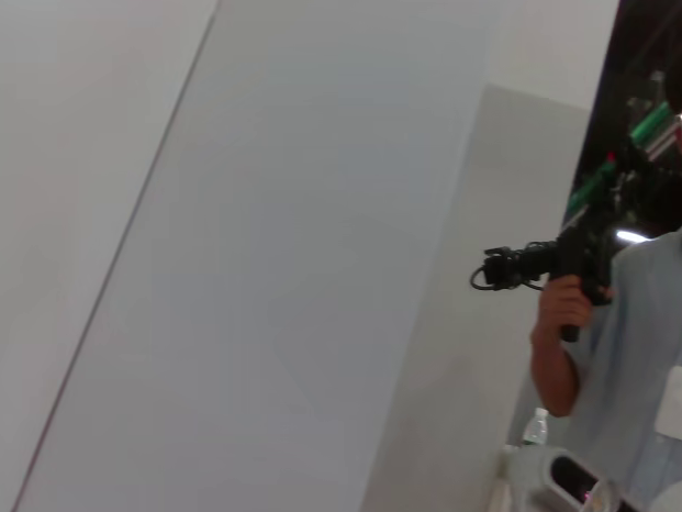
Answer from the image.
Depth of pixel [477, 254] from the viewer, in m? 1.77 m
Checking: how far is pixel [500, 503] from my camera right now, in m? 1.64 m
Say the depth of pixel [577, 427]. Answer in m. 1.00 m
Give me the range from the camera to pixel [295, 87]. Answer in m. 0.88 m
